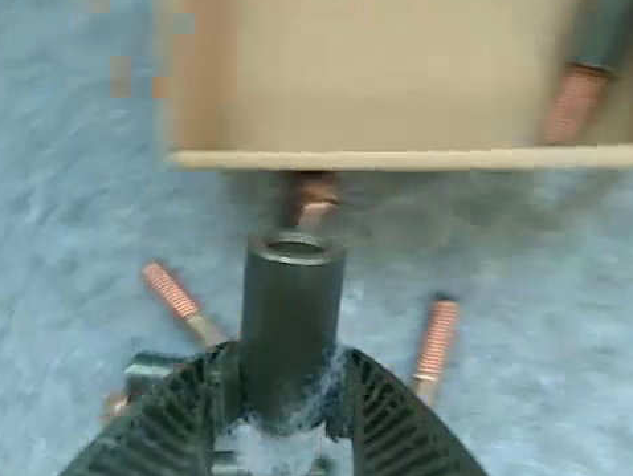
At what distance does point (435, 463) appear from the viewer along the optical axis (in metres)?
0.09

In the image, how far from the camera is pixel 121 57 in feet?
0.77

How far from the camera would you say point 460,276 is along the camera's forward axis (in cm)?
21.9

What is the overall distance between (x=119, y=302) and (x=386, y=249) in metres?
0.11

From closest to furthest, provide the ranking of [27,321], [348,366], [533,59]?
[348,366] < [533,59] < [27,321]

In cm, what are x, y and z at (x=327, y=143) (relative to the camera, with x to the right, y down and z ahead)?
(0.4, -3.5, 21.9)

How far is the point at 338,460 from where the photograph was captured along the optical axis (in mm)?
234

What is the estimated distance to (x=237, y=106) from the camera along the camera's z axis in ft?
0.73

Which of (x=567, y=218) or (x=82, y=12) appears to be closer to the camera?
(x=567, y=218)

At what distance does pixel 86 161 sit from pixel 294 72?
92mm

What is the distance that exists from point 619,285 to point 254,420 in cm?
15.1

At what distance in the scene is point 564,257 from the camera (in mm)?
211

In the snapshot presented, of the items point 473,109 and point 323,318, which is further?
point 473,109

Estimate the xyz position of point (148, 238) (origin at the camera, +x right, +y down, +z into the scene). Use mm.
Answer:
(-67, 0, 239)

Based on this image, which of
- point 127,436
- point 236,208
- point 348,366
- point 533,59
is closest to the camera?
point 127,436

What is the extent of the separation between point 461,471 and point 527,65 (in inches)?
6.22

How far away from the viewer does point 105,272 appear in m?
0.24

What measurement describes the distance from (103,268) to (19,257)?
0.125 feet

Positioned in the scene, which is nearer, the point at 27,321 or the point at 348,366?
the point at 348,366

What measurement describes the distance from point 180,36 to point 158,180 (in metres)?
0.07

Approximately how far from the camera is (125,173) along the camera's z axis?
0.783ft

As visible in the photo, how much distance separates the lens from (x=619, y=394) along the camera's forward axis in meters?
0.21

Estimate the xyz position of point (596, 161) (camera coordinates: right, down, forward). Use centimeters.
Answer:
(7.5, -2.1, 16.1)
